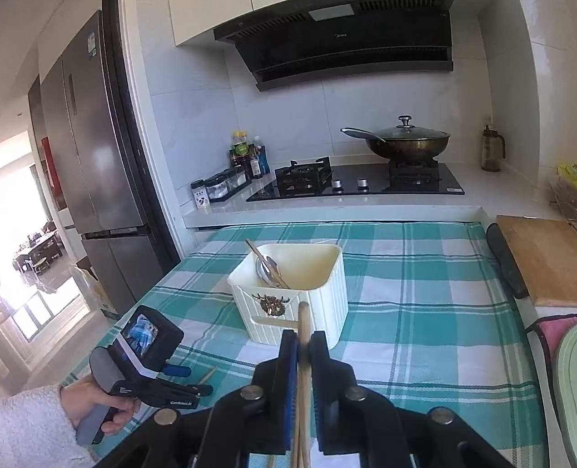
- closer to camera (the spot at pixel column 228, row 173 vs the spot at pixel column 398, row 312): The spot at pixel column 398, row 312.
- the spot at pixel column 533, row 176-the spot at pixel column 287, row 96 closer to camera: The spot at pixel column 533, row 176.
- the spot at pixel column 198, row 384 distance from viewpoint: 387mm.
- straight-line distance the spot at pixel column 533, row 176 to the spot at pixel column 372, row 462: 980mm.
